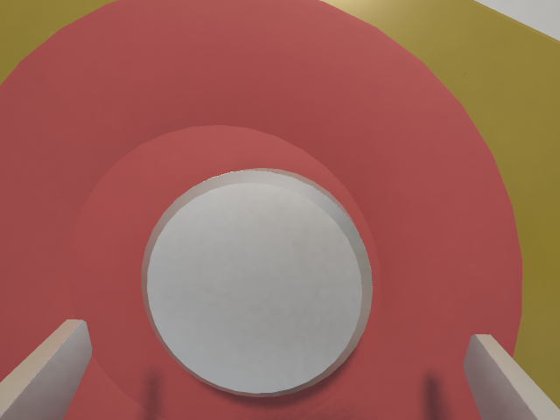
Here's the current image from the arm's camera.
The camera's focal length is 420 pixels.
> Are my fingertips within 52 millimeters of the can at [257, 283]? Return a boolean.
True
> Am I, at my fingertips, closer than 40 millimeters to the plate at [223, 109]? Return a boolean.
False
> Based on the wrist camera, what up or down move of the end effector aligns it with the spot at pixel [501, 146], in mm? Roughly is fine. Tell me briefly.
It's 34 millimeters up.
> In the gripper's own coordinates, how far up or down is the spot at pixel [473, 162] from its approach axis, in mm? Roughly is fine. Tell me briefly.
Move 33 millimeters up.
